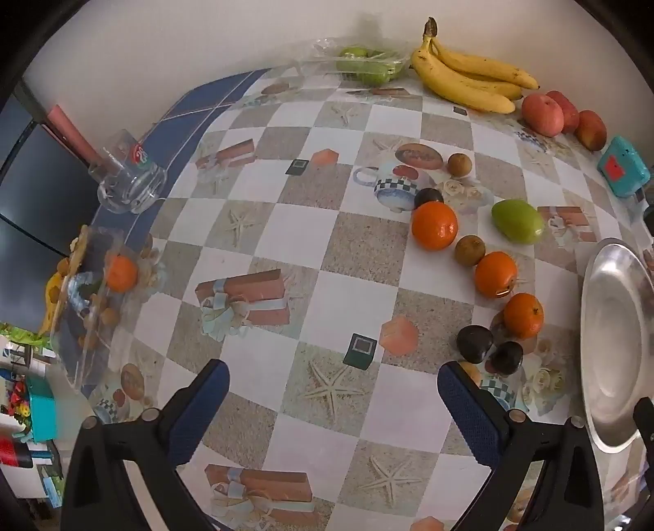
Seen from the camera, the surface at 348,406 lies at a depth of 17.5 cm.
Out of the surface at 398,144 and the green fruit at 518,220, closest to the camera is the green fruit at 518,220.
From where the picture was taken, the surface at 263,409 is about 18.3 cm away.
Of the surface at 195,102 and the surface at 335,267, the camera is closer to the surface at 335,267.
